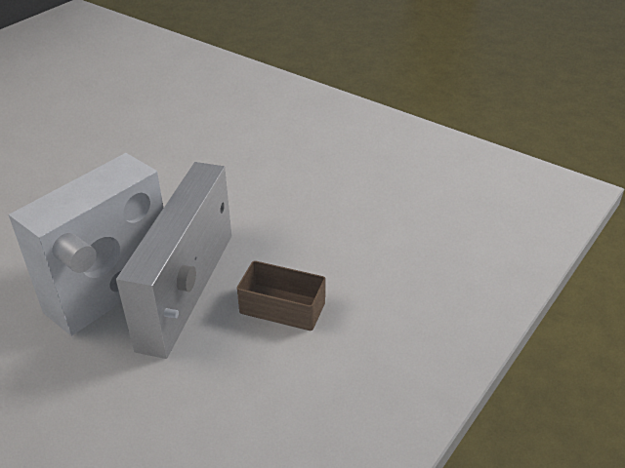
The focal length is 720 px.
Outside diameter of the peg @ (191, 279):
26 millimeters
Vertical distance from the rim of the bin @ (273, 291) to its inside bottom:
35 millimeters
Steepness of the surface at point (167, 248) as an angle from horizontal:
1°
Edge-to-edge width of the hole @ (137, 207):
34 millimeters
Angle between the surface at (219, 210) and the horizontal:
89°
